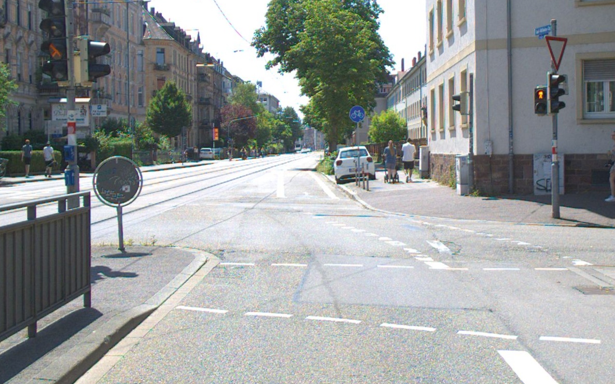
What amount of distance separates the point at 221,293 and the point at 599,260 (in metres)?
5.55

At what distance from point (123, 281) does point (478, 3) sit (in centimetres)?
1613

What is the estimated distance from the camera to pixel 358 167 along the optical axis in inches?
1382

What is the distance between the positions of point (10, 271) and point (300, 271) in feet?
17.0

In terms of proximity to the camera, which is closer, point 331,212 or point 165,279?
point 165,279

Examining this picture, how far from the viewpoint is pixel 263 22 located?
199 ft

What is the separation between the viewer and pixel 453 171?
89.7 ft

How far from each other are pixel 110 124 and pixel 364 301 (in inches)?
2542

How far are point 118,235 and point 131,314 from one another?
23.9 feet

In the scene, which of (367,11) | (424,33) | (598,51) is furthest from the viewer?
(367,11)

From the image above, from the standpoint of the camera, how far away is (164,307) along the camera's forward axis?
27.3 ft

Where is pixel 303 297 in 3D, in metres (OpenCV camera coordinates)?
(-0.04, 1.04, 8.79)

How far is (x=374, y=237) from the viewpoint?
559 inches

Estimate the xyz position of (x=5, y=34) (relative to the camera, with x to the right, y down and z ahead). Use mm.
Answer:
(-20369, -10167, 56942)

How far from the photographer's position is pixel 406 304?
8442mm

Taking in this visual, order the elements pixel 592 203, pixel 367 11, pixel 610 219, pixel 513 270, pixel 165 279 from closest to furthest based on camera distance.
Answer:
pixel 165 279 → pixel 513 270 → pixel 610 219 → pixel 592 203 → pixel 367 11

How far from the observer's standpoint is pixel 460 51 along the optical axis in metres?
25.9

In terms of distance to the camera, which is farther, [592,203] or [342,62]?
[342,62]

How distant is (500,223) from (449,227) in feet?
6.53

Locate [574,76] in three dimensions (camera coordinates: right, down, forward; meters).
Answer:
(7.17, -2.95, 22.09)

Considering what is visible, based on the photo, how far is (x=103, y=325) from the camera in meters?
6.82

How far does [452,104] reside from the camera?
93.0 ft

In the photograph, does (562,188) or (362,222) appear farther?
(562,188)
